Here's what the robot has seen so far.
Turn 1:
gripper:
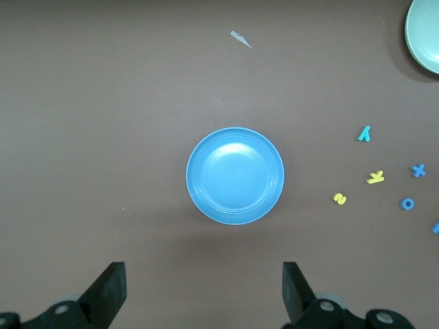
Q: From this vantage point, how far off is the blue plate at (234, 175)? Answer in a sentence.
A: Seen from the camera, the blue plate at (234, 175) lies at a depth of 552 mm.
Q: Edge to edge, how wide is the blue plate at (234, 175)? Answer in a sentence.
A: The true width of the blue plate at (234, 175) is 197 mm.
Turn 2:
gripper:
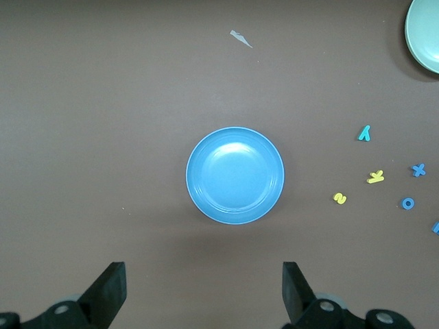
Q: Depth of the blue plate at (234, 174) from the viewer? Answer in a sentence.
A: From the viewpoint of this photo, the blue plate at (234, 174) is 551 mm away.
